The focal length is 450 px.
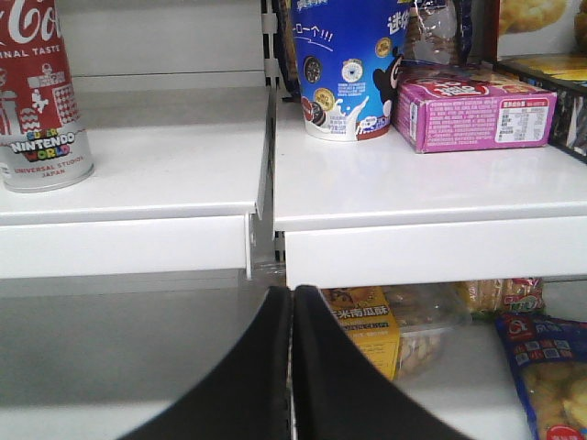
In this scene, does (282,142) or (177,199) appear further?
(282,142)

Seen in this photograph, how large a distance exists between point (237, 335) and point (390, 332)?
0.222m

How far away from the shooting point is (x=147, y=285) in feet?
2.240

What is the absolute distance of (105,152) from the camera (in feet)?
1.105

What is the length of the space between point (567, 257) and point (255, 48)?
0.423 m

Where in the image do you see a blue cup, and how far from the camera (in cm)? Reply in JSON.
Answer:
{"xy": [344, 64], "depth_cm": 31.1}

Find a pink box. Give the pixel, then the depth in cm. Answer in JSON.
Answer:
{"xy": [477, 110], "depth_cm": 29.0}

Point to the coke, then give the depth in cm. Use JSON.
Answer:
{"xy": [41, 102], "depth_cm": 25.4}

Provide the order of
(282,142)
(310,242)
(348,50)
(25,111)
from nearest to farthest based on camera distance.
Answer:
1. (310,242)
2. (25,111)
3. (348,50)
4. (282,142)

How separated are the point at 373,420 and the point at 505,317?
1.883ft

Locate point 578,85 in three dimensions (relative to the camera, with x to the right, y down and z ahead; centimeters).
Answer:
(18.1, -7.6, 29.0)

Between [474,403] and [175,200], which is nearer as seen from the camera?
[175,200]

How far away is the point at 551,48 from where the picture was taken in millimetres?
461

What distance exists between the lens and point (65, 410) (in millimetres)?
494

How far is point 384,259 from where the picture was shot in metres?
0.222

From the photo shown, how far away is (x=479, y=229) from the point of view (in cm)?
22.1

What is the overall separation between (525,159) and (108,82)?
1.535 ft

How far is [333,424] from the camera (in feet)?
0.199

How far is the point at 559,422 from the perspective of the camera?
1.361 ft

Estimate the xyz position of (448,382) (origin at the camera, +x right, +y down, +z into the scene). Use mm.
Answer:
(172, 197, 505)
